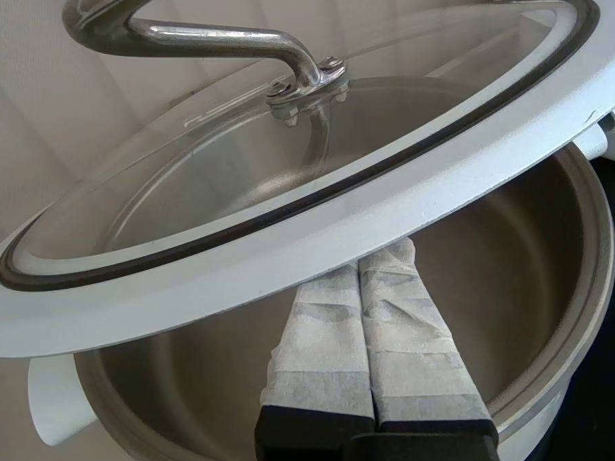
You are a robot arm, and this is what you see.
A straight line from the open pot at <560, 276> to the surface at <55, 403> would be 30.7 cm long.
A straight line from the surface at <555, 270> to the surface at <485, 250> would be 6.3 cm long.
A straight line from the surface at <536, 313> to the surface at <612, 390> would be 7.5 cm long.
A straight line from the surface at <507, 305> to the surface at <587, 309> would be 10.1 cm long.
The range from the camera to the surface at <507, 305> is 29.1 cm.
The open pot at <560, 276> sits 25.0 cm from the camera.
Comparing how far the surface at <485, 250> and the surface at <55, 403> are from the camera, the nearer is the surface at <55, 403>.
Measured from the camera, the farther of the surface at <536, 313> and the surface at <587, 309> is the surface at <536, 313>.
